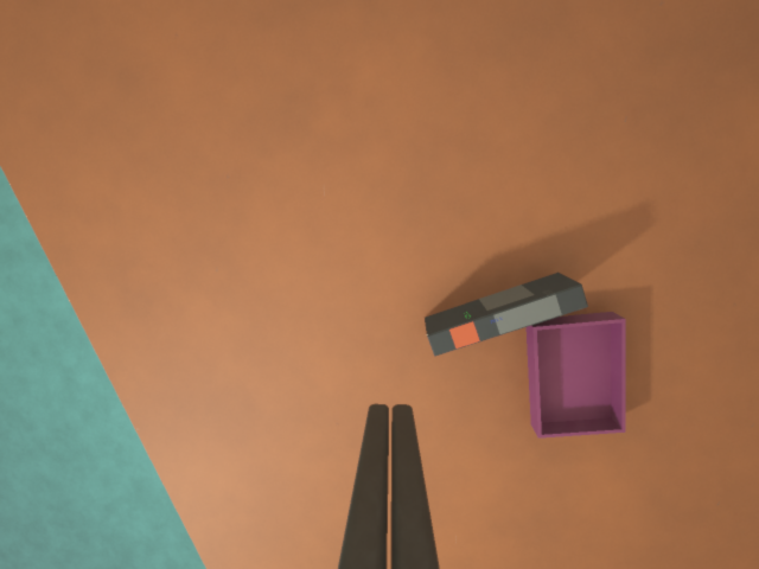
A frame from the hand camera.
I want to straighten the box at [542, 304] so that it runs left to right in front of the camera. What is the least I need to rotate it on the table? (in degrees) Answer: roughly 21°
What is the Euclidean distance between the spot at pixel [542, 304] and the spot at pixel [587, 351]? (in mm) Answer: roughly 66 millimetres
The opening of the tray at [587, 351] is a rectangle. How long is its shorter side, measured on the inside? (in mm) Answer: roughly 47 millimetres
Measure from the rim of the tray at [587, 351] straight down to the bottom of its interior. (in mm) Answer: roughly 13 millimetres
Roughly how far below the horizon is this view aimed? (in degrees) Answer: roughly 78°
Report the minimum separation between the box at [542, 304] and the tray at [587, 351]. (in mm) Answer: roughly 9 millimetres
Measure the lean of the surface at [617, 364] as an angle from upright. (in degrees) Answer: roughly 3°
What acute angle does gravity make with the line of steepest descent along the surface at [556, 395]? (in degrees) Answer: roughly 90°
